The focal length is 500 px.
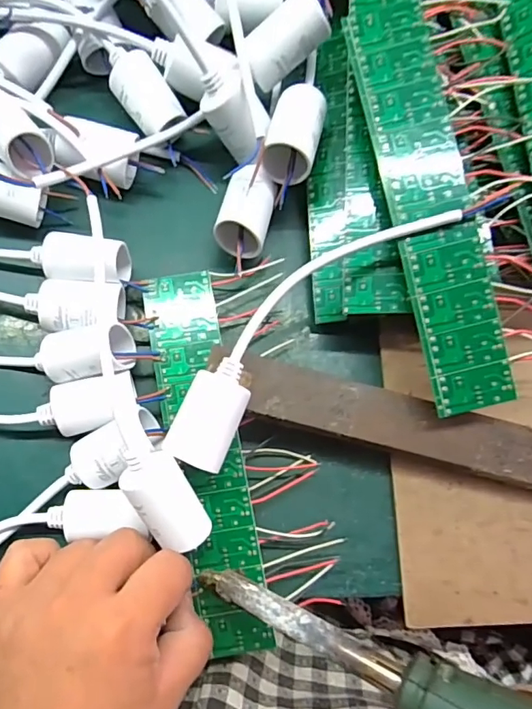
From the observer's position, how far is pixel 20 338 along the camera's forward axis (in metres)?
0.279

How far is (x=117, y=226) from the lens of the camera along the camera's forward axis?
31.1 centimetres

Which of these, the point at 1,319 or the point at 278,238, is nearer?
the point at 1,319

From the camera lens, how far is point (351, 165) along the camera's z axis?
0.961 feet

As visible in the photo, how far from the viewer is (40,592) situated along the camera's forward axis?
0.193 metres

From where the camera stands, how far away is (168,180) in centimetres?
32.3

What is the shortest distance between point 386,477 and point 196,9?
0.959 ft

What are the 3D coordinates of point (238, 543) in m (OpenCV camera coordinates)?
(-0.015, 0.099, 0.250)

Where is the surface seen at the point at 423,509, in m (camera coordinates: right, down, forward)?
(0.086, 0.088, 0.280)

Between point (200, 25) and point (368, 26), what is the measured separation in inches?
3.93

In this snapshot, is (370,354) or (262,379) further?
(370,354)

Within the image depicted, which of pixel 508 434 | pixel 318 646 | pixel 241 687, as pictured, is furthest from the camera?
pixel 508 434

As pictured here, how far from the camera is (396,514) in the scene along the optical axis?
0.910 feet

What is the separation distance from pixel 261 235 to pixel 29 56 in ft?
0.567

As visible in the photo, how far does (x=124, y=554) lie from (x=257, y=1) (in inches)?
12.38

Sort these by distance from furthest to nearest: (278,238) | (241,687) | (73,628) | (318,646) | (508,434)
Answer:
(278,238) > (508,434) > (241,687) > (318,646) > (73,628)

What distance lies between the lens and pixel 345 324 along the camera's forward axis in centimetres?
30.5

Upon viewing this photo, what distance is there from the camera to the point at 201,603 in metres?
0.239

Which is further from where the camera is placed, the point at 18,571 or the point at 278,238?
the point at 278,238

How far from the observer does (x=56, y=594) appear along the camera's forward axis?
189 mm

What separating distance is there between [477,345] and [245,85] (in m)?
0.179

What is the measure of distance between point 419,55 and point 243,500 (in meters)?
0.239

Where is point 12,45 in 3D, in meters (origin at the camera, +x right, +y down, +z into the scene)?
(-0.148, -0.176, 0.301)
